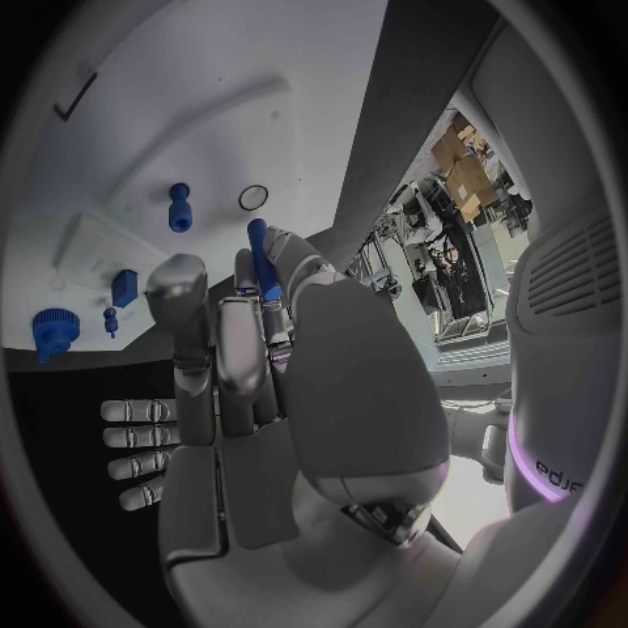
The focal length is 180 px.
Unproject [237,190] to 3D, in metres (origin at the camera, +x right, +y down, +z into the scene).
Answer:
(-0.048, -0.065, 0.099)

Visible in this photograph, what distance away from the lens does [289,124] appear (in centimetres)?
7.7

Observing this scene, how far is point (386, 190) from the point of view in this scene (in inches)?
7.79

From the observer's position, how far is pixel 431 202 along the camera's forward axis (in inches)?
79.47

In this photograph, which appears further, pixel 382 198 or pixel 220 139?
pixel 382 198

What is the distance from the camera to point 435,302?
2440 mm

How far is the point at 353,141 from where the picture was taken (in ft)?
0.370

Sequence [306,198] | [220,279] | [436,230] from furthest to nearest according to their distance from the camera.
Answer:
[436,230] > [220,279] > [306,198]

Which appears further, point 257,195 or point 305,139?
point 257,195

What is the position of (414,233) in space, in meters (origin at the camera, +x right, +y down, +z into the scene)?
(1.429, -0.883, 2.075)

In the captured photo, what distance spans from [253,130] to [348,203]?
152mm

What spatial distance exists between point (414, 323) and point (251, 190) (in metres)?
3.550

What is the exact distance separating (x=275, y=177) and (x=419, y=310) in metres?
3.537

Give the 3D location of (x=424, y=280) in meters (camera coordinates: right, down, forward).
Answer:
(1.949, -0.452, 2.604)

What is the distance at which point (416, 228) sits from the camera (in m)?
2.069

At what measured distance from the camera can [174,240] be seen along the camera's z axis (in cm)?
10.4

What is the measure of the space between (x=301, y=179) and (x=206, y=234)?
0.276ft

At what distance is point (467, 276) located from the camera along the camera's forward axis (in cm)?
189.6

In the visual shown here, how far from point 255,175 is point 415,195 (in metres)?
2.641

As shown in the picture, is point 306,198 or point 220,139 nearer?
point 220,139

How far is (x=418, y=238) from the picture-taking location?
2.113 m

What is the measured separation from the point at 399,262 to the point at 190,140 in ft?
11.111

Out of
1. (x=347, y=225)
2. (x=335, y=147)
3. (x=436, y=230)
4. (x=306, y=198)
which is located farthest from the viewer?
(x=436, y=230)
